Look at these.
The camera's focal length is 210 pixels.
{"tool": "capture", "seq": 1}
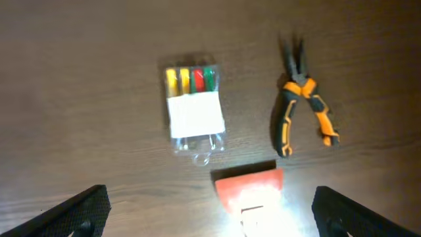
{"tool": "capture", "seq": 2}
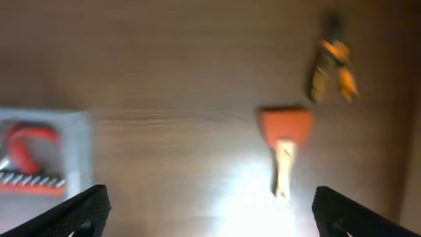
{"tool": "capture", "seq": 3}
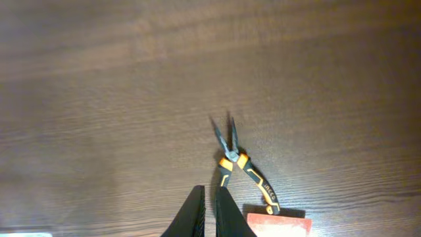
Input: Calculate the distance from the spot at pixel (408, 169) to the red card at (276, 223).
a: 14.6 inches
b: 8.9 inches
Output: b
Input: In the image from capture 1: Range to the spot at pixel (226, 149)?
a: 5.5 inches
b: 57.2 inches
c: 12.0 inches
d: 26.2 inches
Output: c
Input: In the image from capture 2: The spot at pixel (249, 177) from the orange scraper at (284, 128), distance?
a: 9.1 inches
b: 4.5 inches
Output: b
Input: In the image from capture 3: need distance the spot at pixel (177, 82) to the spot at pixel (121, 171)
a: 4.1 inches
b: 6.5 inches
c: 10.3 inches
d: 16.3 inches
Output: b
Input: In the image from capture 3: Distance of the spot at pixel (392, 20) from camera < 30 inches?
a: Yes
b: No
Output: a
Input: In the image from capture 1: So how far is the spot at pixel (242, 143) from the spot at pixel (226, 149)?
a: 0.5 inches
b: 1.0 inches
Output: b
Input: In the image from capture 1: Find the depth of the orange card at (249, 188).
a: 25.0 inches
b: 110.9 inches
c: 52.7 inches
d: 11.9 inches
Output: d
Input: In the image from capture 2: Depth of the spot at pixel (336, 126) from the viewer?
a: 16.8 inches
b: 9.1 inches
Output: a
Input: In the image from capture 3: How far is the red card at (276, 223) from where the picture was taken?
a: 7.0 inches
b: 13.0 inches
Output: b
